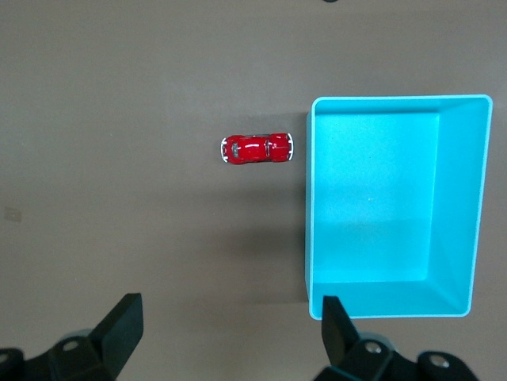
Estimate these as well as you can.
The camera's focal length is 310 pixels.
Query: The toy is the target. How far do I shift sideways and vertically to align, in cm? Answer in a sentence.
Result: Shift it 1.5 cm right and 8.8 cm up.
Query: Looking at this photo, what's the depth of the toy, in cm? Tell me briefly.
Result: Looks like 47.6 cm.
Query: Estimate how much forward motion is left before the fingertips draw even with the box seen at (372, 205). Report lengths in cm. Tell me briefly.
Result: Estimated 36.4 cm.
Query: Whether the box is to the gripper's right. Write 1 for yes and 0 for no.
Result: 1
